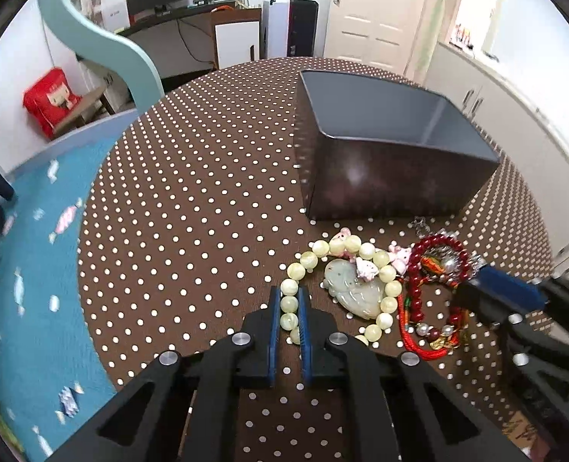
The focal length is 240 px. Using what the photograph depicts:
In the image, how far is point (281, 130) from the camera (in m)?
0.207

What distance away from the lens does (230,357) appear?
0.067m

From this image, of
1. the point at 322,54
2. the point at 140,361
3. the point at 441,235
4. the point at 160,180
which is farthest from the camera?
the point at 322,54

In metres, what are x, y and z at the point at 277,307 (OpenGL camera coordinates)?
(-0.003, -0.035, -0.103)

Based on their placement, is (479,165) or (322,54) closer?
(479,165)

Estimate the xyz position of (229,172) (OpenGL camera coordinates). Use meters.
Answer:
(-0.044, 0.046, -0.177)

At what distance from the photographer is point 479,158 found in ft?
0.348

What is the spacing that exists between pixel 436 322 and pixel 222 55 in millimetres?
1604

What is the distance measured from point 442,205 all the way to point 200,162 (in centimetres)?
19.9

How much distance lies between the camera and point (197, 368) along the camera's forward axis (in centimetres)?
6.6

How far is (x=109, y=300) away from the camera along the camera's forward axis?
11.8cm

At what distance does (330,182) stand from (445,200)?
0.321 feet

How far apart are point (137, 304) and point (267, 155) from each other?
0.151m

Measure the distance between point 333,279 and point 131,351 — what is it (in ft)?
0.421

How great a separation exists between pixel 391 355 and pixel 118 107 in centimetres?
250.9

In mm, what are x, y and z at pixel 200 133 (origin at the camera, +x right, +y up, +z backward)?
(-83, 95, -205)

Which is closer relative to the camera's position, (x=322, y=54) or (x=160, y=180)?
(x=160, y=180)

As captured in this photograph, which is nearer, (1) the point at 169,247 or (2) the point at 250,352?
(2) the point at 250,352

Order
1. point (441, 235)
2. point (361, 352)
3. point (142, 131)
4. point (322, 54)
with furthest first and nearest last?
1. point (322, 54)
2. point (142, 131)
3. point (441, 235)
4. point (361, 352)

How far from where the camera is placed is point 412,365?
2.30 inches

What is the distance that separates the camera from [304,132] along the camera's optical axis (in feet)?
0.466

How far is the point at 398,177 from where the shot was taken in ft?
0.407

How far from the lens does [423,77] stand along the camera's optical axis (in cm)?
165.3
